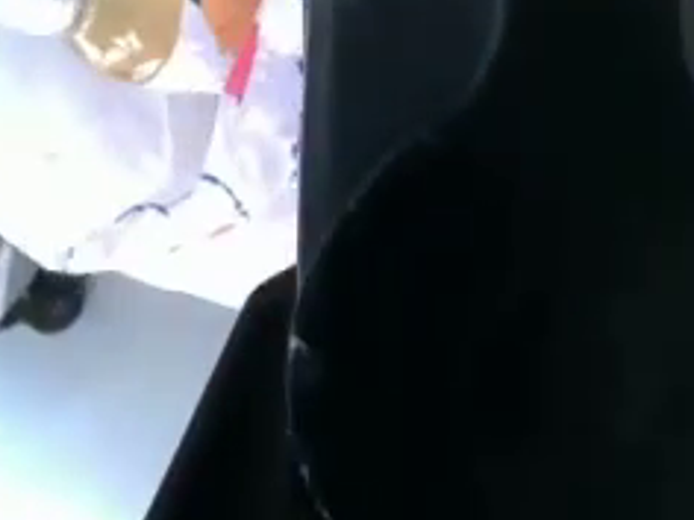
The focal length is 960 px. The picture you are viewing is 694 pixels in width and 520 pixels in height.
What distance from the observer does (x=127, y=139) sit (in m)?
0.510

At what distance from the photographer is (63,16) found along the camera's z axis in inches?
14.42

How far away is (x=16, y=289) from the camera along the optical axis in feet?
6.328

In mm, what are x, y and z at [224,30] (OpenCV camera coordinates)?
(-47, -90, 392)

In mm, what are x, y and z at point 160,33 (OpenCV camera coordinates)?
(-71, -86, 380)

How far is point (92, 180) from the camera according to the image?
1.588 feet

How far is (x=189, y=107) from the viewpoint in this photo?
539mm

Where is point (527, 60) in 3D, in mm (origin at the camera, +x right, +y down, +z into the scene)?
(12, -13, 64)

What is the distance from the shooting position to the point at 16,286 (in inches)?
75.79

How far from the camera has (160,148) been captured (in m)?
0.519

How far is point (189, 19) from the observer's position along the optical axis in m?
0.382

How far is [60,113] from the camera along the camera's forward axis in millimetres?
498
